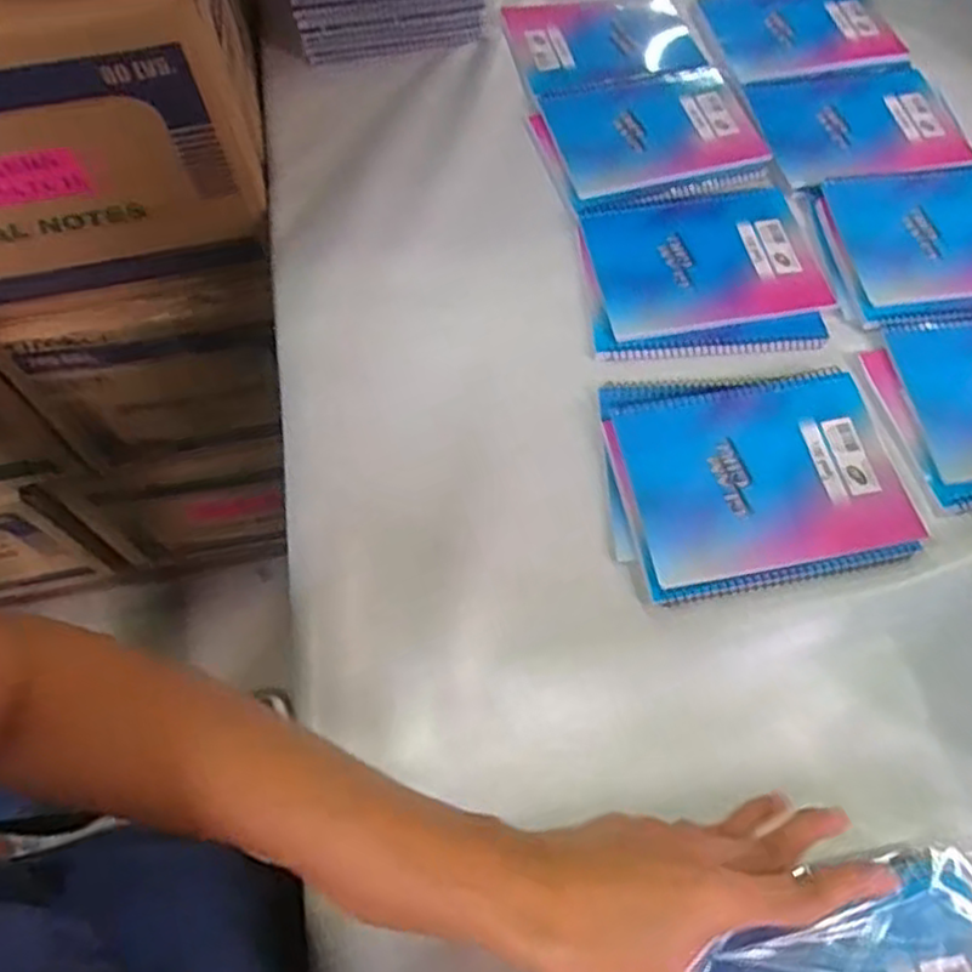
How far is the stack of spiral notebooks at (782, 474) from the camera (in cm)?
60.7
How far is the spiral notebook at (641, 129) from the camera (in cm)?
81.8
